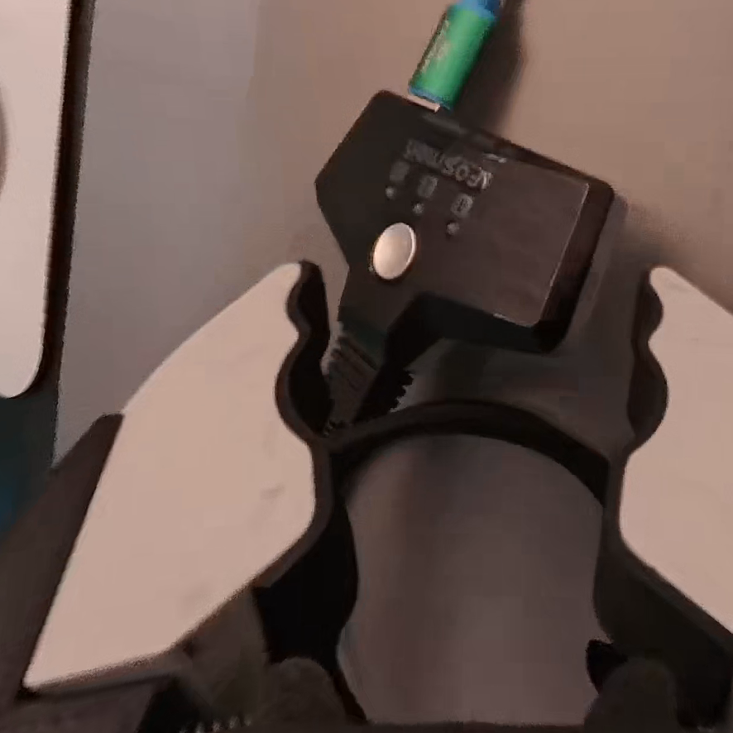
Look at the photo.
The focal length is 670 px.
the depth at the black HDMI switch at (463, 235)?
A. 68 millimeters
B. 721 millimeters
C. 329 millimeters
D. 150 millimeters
D.
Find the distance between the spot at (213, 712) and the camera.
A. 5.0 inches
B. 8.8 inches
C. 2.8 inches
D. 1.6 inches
C.
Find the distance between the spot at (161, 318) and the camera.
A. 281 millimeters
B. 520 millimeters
A.
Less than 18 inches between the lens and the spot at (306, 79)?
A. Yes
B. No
A.
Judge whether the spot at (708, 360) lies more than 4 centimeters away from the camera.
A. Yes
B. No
A.
